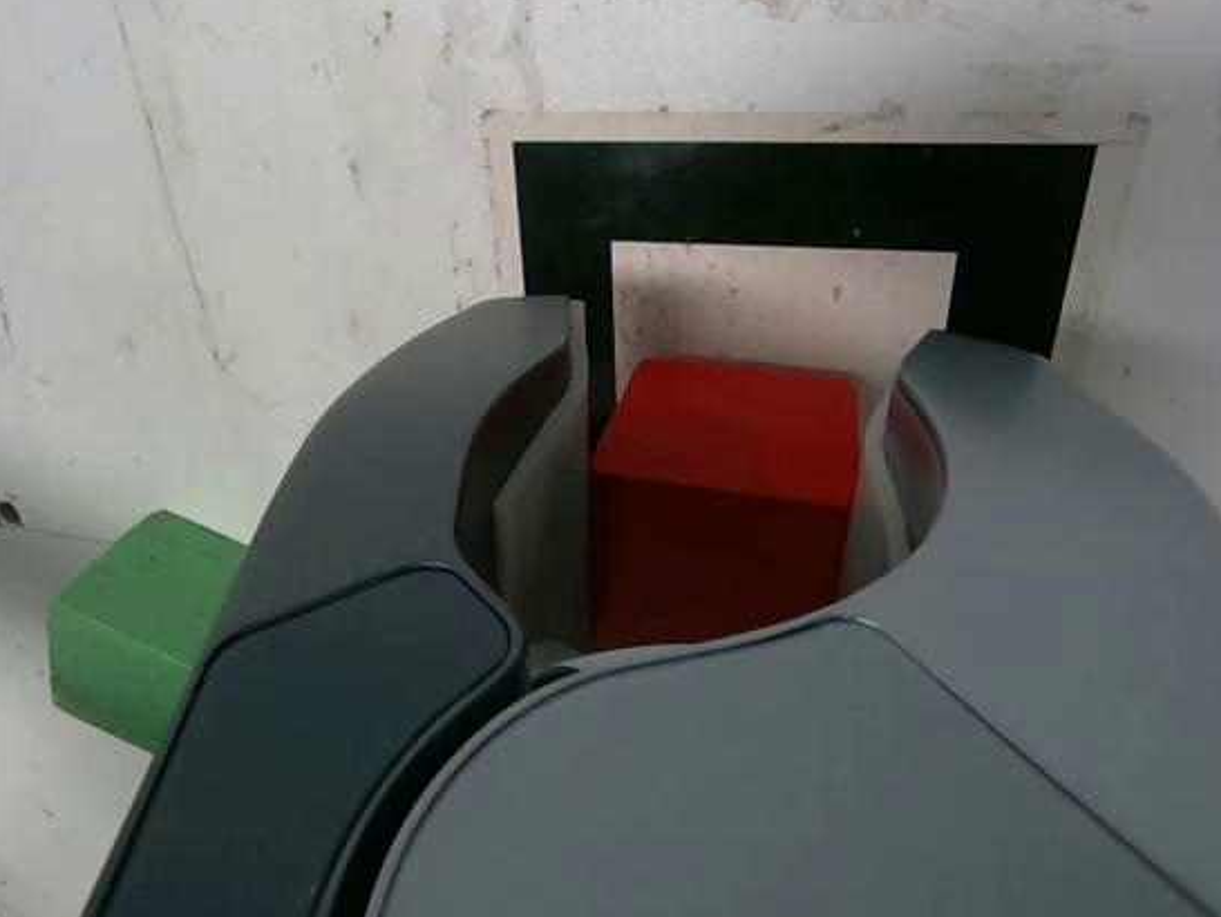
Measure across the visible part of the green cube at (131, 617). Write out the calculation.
True span ≈ 5.5 cm
Opposite edges: (87, 724), (175, 515)
Span in the image = √((175 - 87)² + (724 - 515)²) = 227 px
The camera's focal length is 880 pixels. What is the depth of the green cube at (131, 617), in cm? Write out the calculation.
Distance from the camera = focal length · true span / span in the image = 880 · 5.5 / 227 = 21.3 cm
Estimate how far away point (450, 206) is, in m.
0.170
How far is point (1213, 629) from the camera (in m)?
0.064
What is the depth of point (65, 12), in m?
0.173
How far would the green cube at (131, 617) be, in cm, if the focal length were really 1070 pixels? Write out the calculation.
Distance from the camera = focal length · true span / span in the image = 1070 · 5.5 / 227 = 25.9 cm
